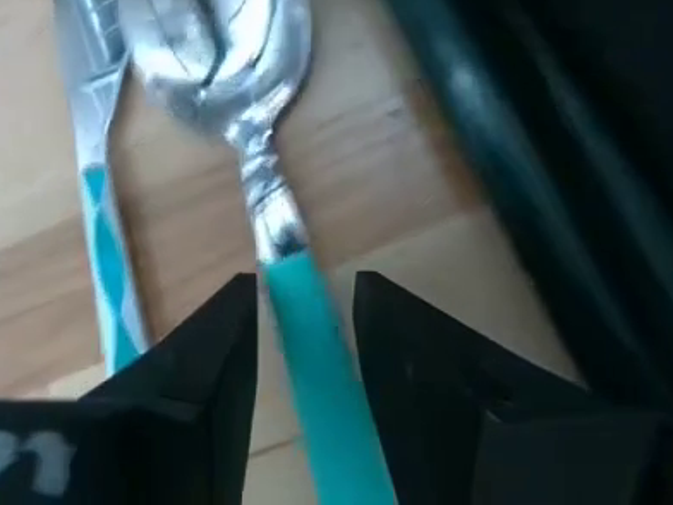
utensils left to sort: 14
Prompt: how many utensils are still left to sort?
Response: There are 14 utensils left to sort.

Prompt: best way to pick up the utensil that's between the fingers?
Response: close gently on its teal handle

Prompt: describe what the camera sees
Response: A spoon with a teal handle lies on a wooden surface between two black gripper fingers, with another teal-patterned utensil to its left and a dark object on the right.

Prompt: For the hand to aim right at the spoon @ 220,6, up or down according to its camera?
Response: Up, in the camera frame.

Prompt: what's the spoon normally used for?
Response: scooping and eating food

Prompt: Depth to the spoon @ 220,6, please. No need to be exact.
Response: The spoon @ 220,6 sits about 12 centimetres away.

Prompt: If you want to line up with the spoon @ 220,6, is it a left or a right move?
Response: Pretty sure it's left.

